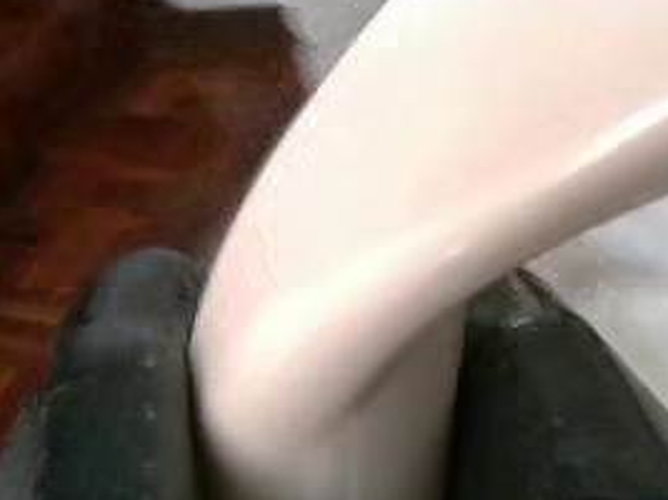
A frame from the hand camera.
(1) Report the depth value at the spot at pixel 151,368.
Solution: 67mm
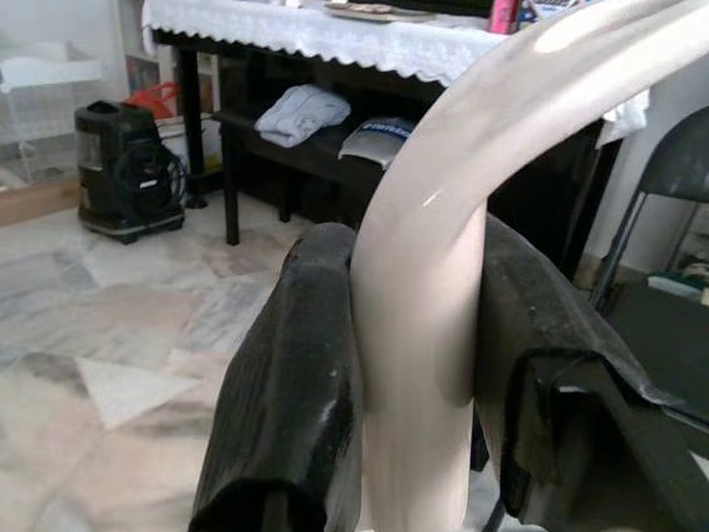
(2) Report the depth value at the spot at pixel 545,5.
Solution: 1023mm
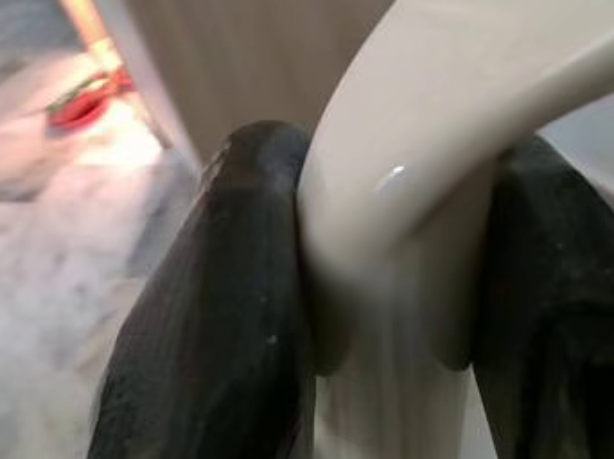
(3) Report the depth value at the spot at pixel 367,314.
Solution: 72mm
